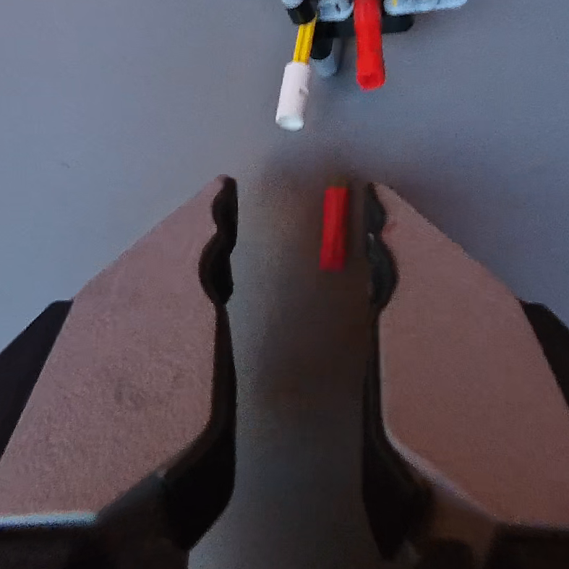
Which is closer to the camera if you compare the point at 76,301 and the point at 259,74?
The point at 76,301

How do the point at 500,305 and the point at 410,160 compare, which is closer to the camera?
The point at 500,305

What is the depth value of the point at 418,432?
74 mm

